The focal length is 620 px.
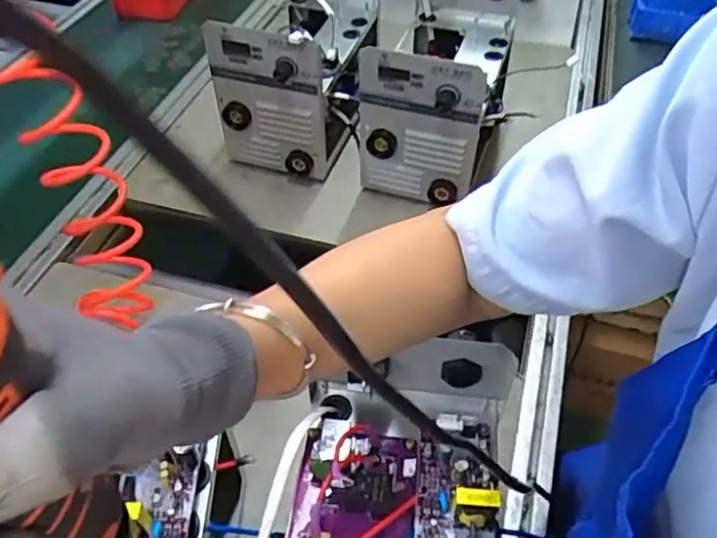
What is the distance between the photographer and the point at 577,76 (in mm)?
1047

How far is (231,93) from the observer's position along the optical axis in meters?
0.817

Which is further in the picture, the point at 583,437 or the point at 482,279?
the point at 583,437

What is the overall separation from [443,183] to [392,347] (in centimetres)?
49.0

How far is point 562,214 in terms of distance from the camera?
0.298 meters

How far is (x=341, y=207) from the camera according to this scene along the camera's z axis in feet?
2.824

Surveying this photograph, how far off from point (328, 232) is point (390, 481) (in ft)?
1.457

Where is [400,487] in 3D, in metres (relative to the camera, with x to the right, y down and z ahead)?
(0.030, 0.157, 0.442)

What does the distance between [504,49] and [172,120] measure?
0.522 metres

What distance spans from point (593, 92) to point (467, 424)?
789mm

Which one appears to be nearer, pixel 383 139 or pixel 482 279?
pixel 482 279

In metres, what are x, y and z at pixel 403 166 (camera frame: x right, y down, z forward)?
(0.059, -0.134, 0.803)

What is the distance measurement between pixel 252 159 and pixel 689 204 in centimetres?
71.6

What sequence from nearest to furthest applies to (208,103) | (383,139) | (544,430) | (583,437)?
1. (544,430)
2. (383,139)
3. (208,103)
4. (583,437)

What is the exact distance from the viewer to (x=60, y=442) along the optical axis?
0.155 m

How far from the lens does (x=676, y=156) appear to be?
249mm

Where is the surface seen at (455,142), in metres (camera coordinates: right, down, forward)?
(0.118, -0.155, 0.752)

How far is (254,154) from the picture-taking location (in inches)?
34.92

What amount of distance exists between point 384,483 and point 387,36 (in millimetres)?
940

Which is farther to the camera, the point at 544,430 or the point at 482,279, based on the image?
the point at 544,430

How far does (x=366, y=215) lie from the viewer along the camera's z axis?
0.836 m

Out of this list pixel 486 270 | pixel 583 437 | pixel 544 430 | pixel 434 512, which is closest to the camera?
pixel 486 270

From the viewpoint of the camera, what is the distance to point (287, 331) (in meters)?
0.279
